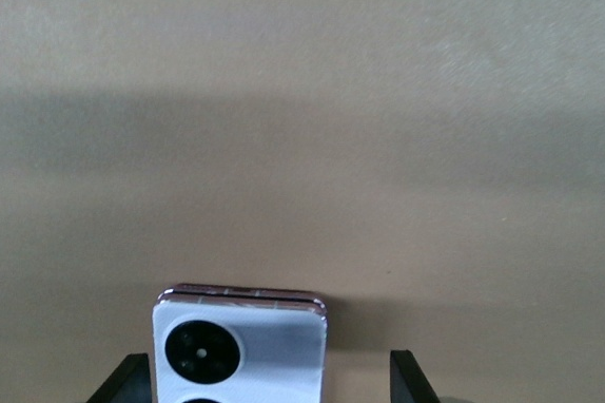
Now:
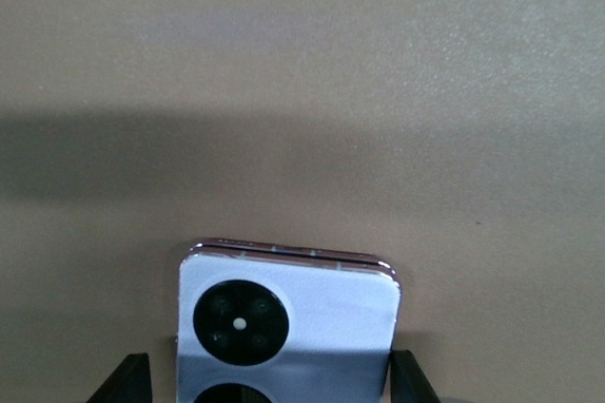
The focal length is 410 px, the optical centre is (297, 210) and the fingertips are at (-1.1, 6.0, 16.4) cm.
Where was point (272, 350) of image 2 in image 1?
[228, 372]
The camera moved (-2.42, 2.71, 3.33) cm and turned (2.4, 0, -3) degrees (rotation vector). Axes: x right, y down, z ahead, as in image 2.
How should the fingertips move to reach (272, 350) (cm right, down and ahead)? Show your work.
Match in image 1: (228, 372)
Lens distortion: small
With the camera's turn undone = (228, 372) rotated by (-2.4, 0, 3) degrees = (218, 388)
Shift in x = 218 - 272 = -54 px
Pixels from centre = 218 - 297 = -79 px
Depth = (focal length · move right - pixels from centre · move ahead) / shift = (410 · (-2.42) - (-79) · 3.33) / (-54) = (-992.2 - (-263.07)) / (-54) = -729.13 / (-54) = 13.5 cm
Right of the camera = (x - centre x) · depth / focal length = (272 - 297) · 13.5 / 410 = -0.8 cm
Down from the camera = (y - centre y) · depth / focal length = (350 - 210) · 13.5 / 410 = 4.6 cm
Offset = (right, down, depth) - fingertips = (-0.8, 4.6, 13.5) - (-1.1, 6.0, 16.4) = (0.3, -1.4, -2.9) cm
Would the fingertips close on that exact spot? maybe
